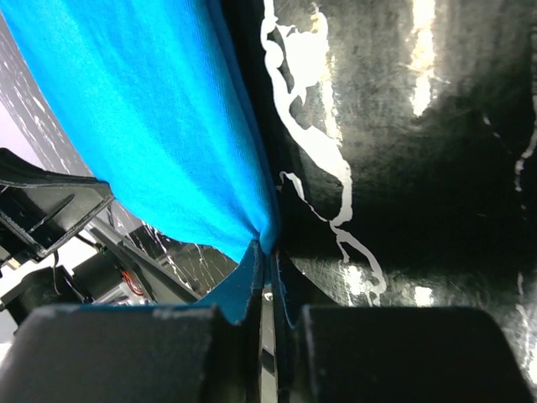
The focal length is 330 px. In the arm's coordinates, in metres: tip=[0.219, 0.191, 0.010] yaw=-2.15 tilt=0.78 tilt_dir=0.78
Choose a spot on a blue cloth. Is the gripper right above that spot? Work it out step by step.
Blue cloth: at (138, 79)
Where the gripper would land: (274, 242)
Error right in the image ≈ -0.064 m
Error up in the image ≈ 0.063 m
Image right, in the arm's axes = (cos(yaw), sin(yaw)) = (cos(-2.15), sin(-2.15)) = (-0.547, -0.837)
Image up, in the arm's axes = (-sin(yaw), cos(yaw)) = (0.837, -0.547)
Move = error right × image right + error up × image up = -0.064 × (-0.547, -0.837) + 0.063 × (0.837, -0.547) = (0.088, 0.019) m
New position = tip + move = (0.219, 0.191) + (0.088, 0.019) = (0.307, 0.210) m
Distance to move = √(0.088² + 0.019²) = 0.090 m
Lined up (within 0.02 m)? 0.090 ≥ 0.02, so no
